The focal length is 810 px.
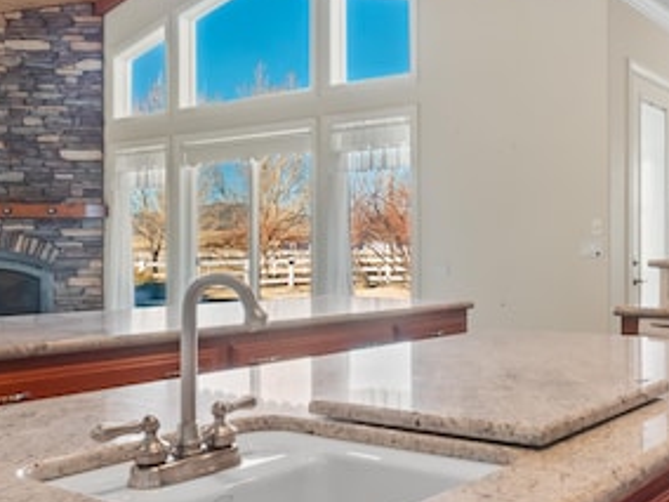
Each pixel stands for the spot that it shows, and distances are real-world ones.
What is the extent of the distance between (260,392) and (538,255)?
355 centimetres

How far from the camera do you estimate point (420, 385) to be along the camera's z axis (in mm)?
1443

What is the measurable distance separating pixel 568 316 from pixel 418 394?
3.48 metres

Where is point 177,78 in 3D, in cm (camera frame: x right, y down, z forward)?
(-129, -148, 738)

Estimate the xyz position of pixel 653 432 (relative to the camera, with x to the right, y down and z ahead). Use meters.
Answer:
(0.45, 0.26, 1.09)

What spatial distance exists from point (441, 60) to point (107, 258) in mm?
4134

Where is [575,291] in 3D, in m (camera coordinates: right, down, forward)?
(1.41, 0.23, 4.56)

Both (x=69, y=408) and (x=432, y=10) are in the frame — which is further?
(x=432, y=10)

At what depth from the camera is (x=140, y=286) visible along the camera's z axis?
794 centimetres

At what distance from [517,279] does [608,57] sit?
1422mm

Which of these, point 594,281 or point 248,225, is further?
point 248,225

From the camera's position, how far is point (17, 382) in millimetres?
2482

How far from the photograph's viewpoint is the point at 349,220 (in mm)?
6047

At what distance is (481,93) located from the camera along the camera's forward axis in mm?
5085

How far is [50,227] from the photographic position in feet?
26.5

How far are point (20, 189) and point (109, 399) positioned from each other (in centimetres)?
709

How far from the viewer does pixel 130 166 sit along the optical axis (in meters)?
7.91

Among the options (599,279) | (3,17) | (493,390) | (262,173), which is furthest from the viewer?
(3,17)

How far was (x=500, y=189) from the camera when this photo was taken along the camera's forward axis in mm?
4983

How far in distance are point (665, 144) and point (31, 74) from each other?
5838mm

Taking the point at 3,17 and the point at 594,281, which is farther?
the point at 3,17

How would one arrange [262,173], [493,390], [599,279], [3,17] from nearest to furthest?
1. [493,390]
2. [599,279]
3. [262,173]
4. [3,17]

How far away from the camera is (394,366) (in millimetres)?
1696
